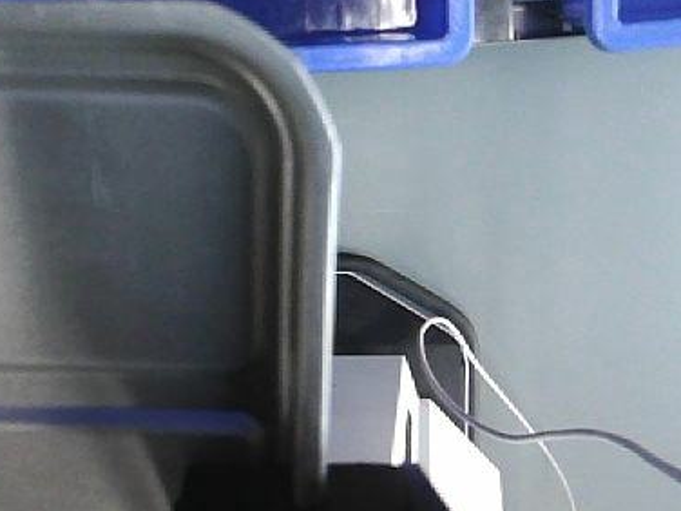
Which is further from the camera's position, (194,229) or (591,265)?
(591,265)

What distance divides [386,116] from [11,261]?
97.3cm

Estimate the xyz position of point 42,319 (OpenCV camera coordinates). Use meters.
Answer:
(-0.036, 0.008, 0.106)

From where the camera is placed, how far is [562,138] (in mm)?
1035

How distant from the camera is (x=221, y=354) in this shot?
0.361 ft

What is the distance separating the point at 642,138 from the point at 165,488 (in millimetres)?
991

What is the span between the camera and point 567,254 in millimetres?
1057

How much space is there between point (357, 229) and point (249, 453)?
96.7 cm

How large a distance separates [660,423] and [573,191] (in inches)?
11.98

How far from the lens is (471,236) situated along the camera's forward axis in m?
1.061

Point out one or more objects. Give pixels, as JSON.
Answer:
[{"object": "white cable", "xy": [497, 430]}]

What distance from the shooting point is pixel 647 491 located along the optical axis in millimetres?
1153

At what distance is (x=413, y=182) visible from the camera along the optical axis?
1.062 meters

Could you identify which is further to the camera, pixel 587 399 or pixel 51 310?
pixel 587 399

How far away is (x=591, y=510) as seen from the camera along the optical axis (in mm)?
1146

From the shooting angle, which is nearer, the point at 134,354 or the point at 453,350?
the point at 134,354

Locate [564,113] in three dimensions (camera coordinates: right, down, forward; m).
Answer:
(0.252, -0.161, 1.035)

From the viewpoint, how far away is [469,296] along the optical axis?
3.516ft
